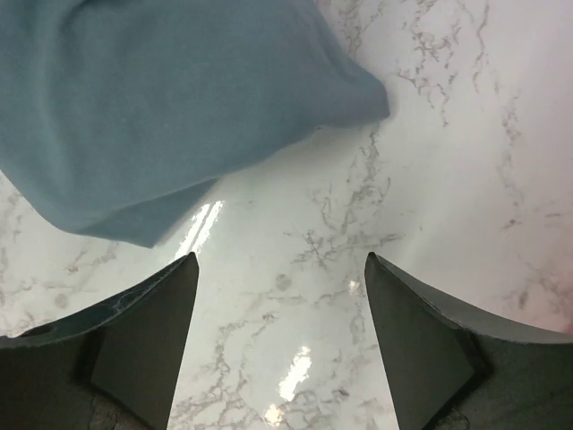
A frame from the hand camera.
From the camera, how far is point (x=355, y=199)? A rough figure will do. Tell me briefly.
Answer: It's about 26 centimetres away.
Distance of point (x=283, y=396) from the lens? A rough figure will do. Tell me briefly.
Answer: About 27 centimetres from the camera.
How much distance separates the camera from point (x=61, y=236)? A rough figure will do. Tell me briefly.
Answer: Depth: 30 centimetres.
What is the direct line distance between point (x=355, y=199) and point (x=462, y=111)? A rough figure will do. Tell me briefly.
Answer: Close to 10 centimetres.
